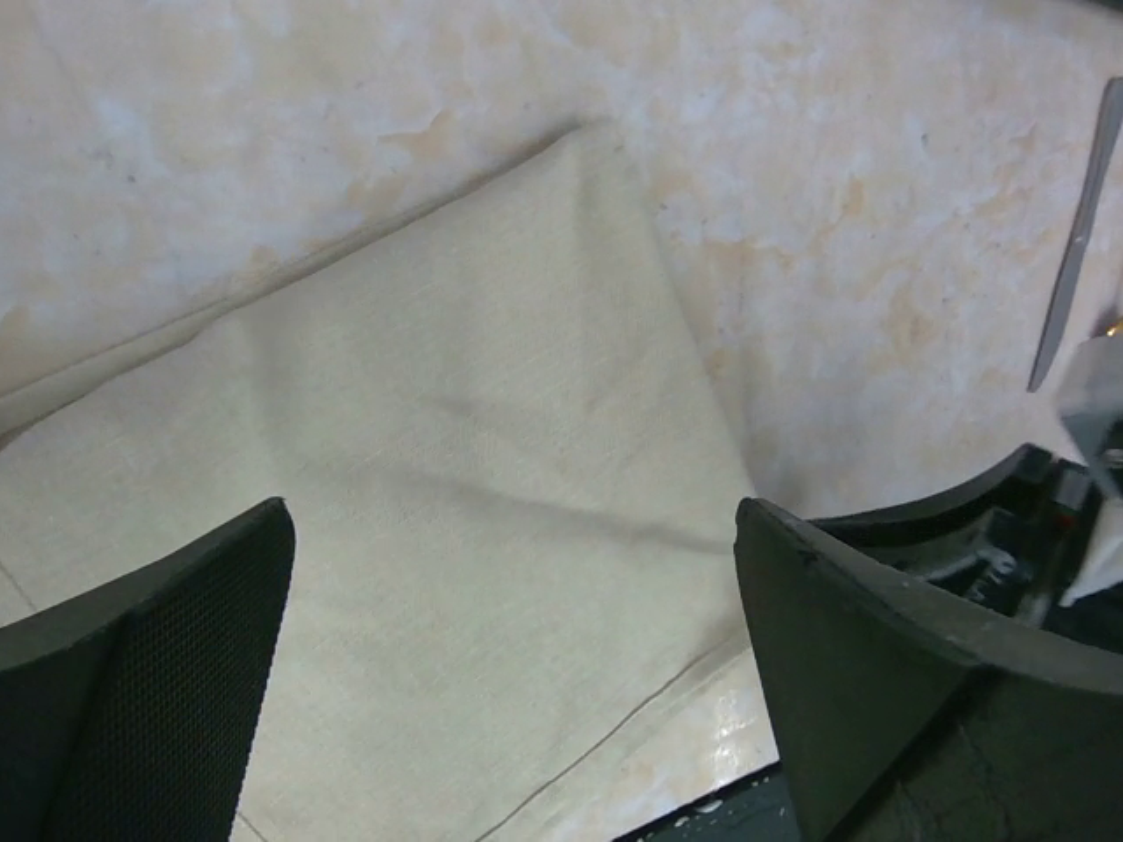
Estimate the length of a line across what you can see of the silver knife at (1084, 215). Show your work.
Physical span ≈ 18.2 cm
Opposite edges: (1042, 382), (1120, 78)
Span in the image = √((1120 − 1042)² + (382 − 78)²) = 314 px
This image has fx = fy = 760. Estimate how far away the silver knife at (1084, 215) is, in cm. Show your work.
Depth = focal length × physical span ÷ span in the image = 760 × 18.2 ÷ 314 = 44.1 cm
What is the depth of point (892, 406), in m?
0.390
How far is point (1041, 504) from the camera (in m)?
0.252
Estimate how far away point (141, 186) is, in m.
0.225
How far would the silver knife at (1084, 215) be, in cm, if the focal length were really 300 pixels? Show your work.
Depth = focal length × physical span ÷ span in the image = 300 × 18.2 ÷ 314 = 17.4 cm
